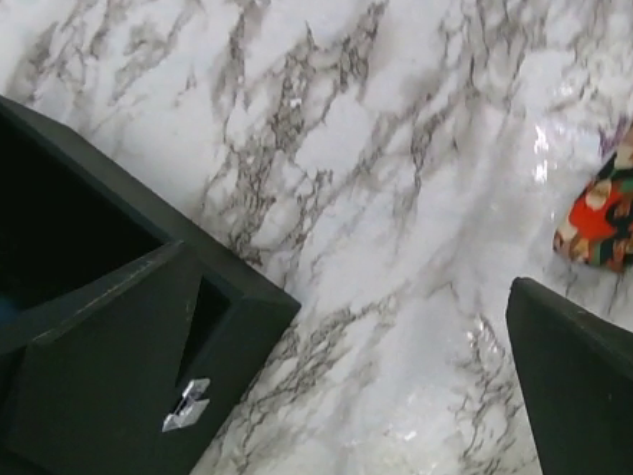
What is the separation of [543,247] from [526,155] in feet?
0.18

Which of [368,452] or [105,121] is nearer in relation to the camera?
[368,452]

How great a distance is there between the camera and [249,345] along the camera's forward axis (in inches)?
12.55

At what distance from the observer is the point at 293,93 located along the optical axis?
380mm

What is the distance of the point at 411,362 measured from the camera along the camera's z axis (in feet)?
1.06

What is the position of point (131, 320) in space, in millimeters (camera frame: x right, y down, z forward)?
(-35, 16, 111)

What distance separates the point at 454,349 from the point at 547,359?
0.663 feet

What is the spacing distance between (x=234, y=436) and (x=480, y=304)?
17.1 cm

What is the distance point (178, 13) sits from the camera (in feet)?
1.40

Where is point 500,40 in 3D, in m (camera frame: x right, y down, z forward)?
(0.114, -0.122, 0.336)

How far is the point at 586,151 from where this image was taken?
30.8 centimetres

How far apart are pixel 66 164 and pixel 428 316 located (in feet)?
0.75

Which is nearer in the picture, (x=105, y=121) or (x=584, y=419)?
(x=584, y=419)

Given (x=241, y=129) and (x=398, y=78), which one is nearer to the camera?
(x=398, y=78)

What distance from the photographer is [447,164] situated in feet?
1.10

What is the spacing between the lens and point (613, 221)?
0.881ft

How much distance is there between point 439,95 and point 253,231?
5.84 inches

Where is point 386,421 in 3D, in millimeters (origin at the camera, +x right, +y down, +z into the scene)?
(41, 106, 323)

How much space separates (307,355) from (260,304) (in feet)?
0.20

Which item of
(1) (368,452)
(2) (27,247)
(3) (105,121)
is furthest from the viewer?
(3) (105,121)

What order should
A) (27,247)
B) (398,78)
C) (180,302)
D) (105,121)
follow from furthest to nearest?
(105,121) > (27,247) > (398,78) > (180,302)

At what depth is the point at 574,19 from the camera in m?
0.32

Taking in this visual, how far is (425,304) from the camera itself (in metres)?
0.33
